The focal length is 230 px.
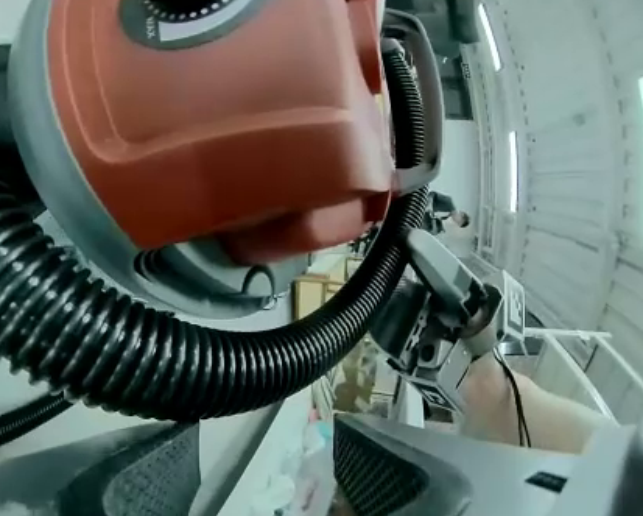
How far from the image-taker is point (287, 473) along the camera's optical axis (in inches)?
21.75

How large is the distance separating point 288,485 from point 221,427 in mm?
277

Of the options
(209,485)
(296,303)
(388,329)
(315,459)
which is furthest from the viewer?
(296,303)

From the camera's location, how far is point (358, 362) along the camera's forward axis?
1090 mm

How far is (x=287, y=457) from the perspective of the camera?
0.597 meters

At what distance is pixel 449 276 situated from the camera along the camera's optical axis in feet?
0.683

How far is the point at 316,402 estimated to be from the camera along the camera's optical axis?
89.7 centimetres

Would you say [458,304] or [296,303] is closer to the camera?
[458,304]

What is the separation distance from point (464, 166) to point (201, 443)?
6201 mm

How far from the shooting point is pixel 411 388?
78.8cm

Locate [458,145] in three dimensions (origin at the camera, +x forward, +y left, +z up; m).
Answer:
(4.874, -3.003, 2.471)

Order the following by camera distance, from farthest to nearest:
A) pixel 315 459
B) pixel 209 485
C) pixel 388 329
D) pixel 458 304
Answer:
pixel 315 459 → pixel 209 485 → pixel 388 329 → pixel 458 304

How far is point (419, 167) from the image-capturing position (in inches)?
6.76

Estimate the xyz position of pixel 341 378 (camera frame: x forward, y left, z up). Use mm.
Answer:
(1051, -115, -569)

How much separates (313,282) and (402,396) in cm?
60.7

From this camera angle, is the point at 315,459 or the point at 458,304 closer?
the point at 458,304

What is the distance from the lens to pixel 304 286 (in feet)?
3.613

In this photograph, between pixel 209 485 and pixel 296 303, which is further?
pixel 296 303

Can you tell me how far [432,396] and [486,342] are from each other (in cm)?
8.2

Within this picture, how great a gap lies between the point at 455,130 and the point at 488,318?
20.053ft

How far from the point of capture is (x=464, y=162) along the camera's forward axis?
491.9 cm

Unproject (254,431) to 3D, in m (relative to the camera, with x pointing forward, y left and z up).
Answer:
(0.752, 0.244, -0.687)

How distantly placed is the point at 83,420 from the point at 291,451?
0.664 meters
